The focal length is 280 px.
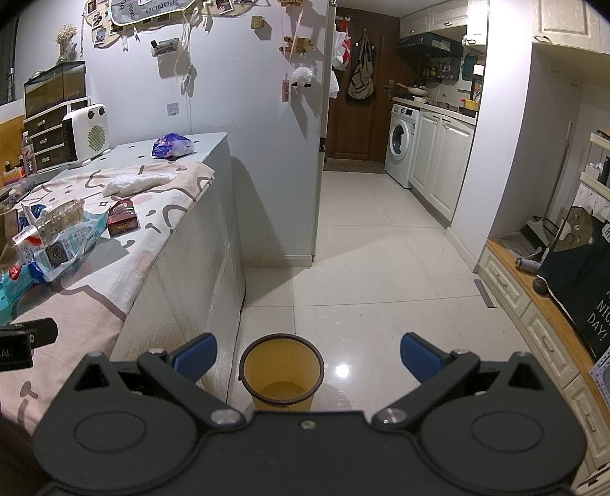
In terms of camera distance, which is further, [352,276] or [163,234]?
[352,276]

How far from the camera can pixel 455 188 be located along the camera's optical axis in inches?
72.53

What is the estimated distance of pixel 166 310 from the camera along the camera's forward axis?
1.455ft

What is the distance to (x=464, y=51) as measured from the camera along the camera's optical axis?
74.47 inches

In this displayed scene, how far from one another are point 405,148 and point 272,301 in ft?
6.98

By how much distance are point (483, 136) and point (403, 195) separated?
3.878 ft

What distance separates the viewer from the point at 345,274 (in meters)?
1.56

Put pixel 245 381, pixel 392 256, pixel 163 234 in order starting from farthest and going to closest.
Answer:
1. pixel 392 256
2. pixel 245 381
3. pixel 163 234

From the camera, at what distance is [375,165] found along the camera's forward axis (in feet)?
10.50

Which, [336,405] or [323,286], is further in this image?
[323,286]

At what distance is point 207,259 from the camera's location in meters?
0.75

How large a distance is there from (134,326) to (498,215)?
1.76 m

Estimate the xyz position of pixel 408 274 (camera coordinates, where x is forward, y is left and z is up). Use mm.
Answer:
(1584, -563, -57)

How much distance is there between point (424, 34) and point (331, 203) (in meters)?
1.99

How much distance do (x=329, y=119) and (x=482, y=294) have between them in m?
2.52

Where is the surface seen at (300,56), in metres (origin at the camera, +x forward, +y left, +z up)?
(0.942, 0.041, 0.860)

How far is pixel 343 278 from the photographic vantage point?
1536 millimetres

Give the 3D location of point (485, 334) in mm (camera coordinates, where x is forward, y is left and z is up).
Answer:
(1211, -884, -352)

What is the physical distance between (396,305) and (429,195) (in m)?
1.31

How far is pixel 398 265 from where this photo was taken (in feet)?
5.42

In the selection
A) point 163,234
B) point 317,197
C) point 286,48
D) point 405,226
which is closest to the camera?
point 163,234

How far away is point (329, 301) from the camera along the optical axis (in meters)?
1.38

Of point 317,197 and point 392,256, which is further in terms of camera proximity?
point 392,256
